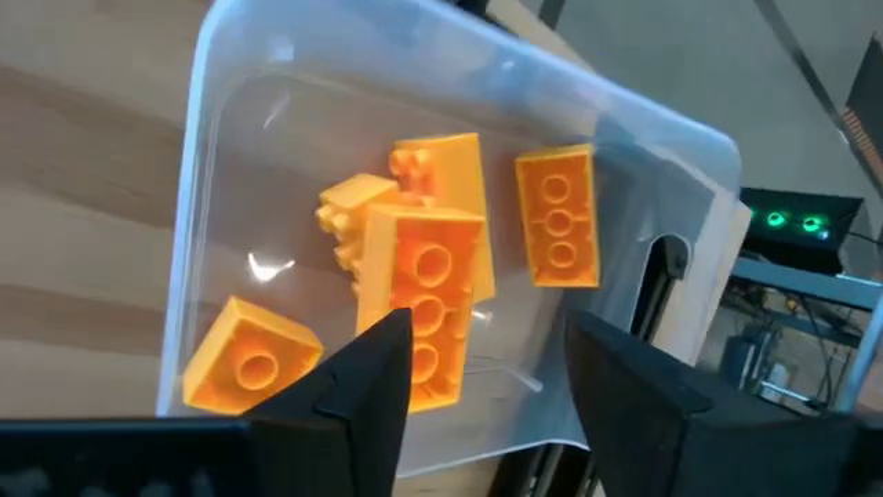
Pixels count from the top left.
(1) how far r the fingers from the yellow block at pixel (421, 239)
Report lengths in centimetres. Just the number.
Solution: 3.4
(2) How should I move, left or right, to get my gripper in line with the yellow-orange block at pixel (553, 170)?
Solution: right
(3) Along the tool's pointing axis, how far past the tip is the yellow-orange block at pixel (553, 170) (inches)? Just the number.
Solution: 4.2
